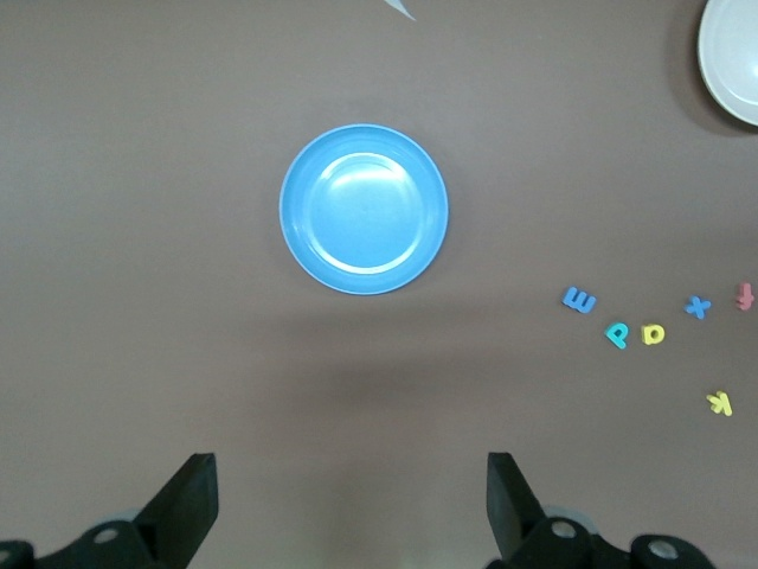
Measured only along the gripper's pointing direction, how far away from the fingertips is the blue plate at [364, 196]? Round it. 40 centimetres.
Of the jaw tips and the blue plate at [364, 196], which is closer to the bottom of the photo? The jaw tips.
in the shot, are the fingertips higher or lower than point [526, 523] Higher.
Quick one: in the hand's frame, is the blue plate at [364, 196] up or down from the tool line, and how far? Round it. Up by 14 centimetres.
